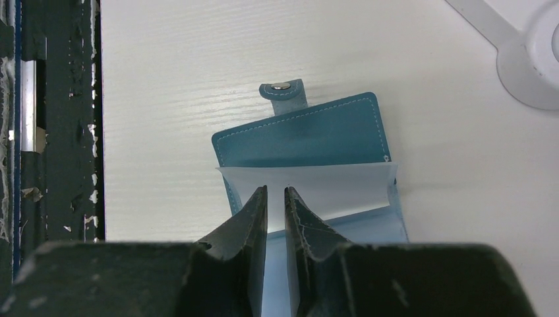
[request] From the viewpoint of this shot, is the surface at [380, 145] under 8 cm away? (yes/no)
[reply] No.
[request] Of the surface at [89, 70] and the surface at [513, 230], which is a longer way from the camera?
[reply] The surface at [89, 70].
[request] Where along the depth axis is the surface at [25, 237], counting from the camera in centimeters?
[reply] 20.2 cm.
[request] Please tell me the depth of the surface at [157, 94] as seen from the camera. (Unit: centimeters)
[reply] 20.2 cm.
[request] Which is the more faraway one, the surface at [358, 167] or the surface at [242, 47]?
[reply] The surface at [242, 47].
